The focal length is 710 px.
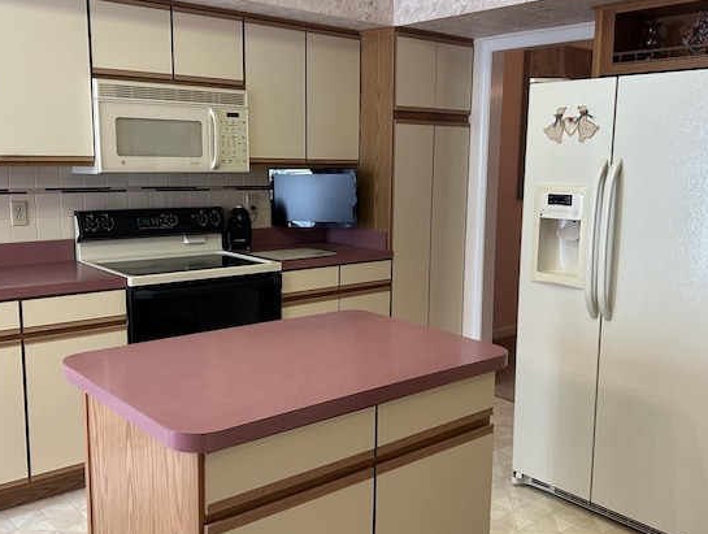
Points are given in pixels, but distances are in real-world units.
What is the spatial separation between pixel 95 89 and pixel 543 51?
11.2ft

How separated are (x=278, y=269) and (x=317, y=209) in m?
0.64

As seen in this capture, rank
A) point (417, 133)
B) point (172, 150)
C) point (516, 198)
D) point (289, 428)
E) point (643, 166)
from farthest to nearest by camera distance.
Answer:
point (516, 198)
point (417, 133)
point (172, 150)
point (643, 166)
point (289, 428)

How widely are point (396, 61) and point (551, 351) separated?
1.86 metres

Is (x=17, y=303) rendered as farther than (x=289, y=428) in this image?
Yes

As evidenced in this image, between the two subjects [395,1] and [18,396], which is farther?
[395,1]

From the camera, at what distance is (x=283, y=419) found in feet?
4.88

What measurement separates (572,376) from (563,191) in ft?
2.40

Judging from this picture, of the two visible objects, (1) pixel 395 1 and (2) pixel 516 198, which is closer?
(1) pixel 395 1

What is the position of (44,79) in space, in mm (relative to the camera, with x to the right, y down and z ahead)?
(-1277, -774, 2986)

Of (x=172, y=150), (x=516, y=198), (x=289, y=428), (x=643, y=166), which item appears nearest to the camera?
(x=289, y=428)

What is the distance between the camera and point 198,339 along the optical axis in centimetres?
205

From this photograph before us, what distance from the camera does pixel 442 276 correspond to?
14.1 ft

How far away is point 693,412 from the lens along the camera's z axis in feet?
8.04

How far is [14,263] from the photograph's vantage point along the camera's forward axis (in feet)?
10.7

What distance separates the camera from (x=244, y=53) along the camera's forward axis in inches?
140

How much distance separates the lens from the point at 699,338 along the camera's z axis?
94.6 inches

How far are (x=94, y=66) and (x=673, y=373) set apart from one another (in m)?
2.64

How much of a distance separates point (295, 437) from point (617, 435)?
63.7 inches

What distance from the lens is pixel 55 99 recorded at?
3023mm

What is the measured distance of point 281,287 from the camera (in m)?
3.50

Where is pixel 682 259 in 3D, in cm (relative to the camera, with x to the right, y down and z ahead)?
(113, -3, 242)

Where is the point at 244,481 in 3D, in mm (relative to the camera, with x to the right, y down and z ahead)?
(-225, 442, 1483)
